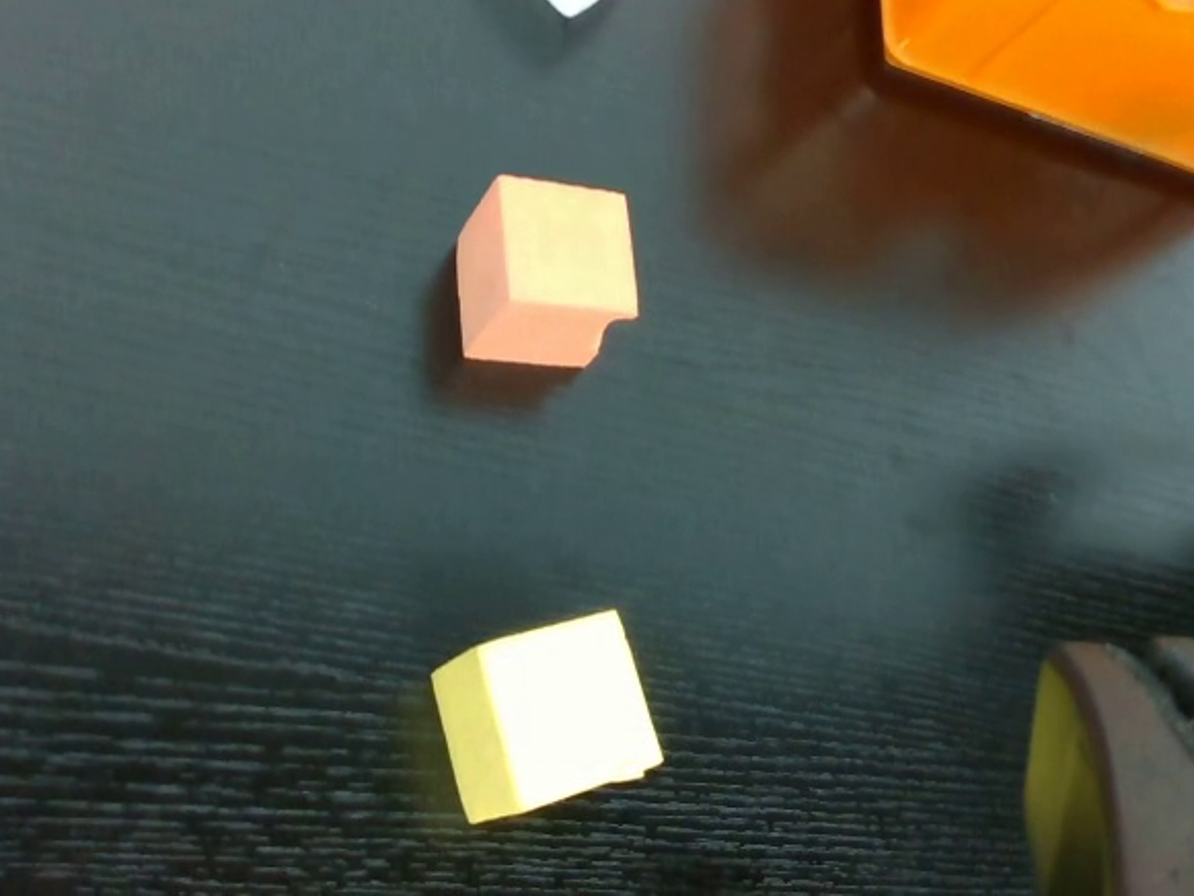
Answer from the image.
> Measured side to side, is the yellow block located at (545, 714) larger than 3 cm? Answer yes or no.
yes
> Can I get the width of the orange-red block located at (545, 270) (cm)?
5.2
